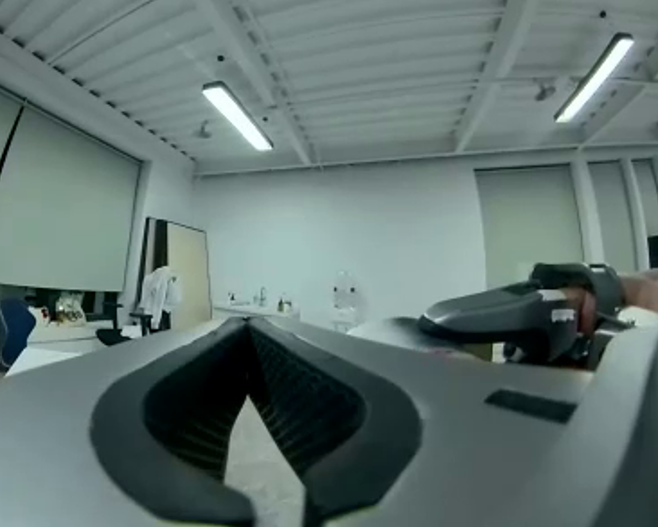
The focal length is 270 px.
(1) what is distance of the blue chair at pixel column 13, row 331 to the camera
Report lengths in feet. Just the number.
Solution: 3.5
(2) Estimate the distance that separates the point at column 306, row 151 and the point at column 204, row 267. Report lengths in feet. Just the number.
Solution: 7.4
(3) How much greater is the camera distance to the point at column 204, row 267 than to the point at column 396, row 89? Report lengths in feet. Just the number.
Solution: 4.8
(4) What's the z-distance of the point at column 232, row 272 from the camera? Report lengths in feet. Just the number.
Solution: 12.7
(5) From this vantage point, how far off is the point at column 306, row 151? Report lengths in feet. Just the number.
Solution: 10.7
(6) I'd like the distance from the camera to the point at column 378, row 231. Report lengths in feet. Just the number.
Solution: 12.0
(7) Which object lies further away from the lens, the point at column 310, row 121 or the point at column 198, row 313?
Solution: point at column 198, row 313
